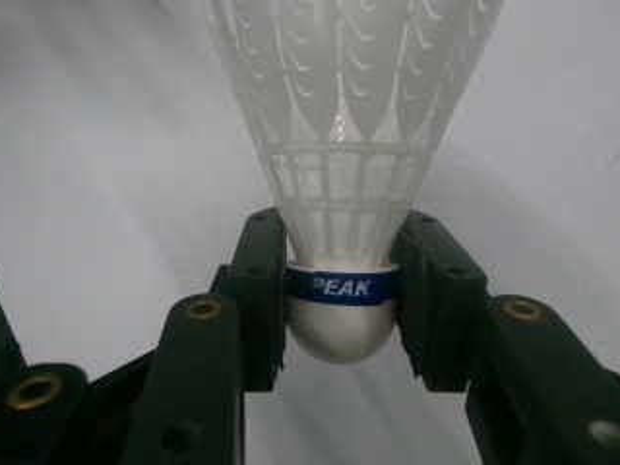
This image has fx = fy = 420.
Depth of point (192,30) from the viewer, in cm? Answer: 21.2 centimetres.
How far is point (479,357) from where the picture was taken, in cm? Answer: 7.2 centimetres.
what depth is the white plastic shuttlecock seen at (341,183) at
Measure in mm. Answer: 70 millimetres.
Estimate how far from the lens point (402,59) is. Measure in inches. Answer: 2.5 inches.
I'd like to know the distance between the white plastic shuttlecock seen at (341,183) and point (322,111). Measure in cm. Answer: 1.2 centimetres.
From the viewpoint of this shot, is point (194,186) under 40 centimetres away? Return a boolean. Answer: True
